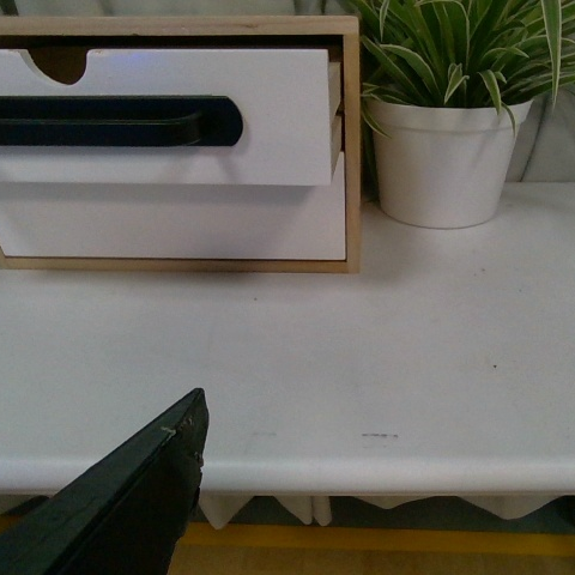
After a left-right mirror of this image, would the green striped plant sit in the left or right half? Left.
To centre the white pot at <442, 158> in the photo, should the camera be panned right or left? Right.
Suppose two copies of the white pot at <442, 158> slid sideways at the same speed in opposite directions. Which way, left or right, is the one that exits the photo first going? Right.
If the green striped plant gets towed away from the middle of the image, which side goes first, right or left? Right.
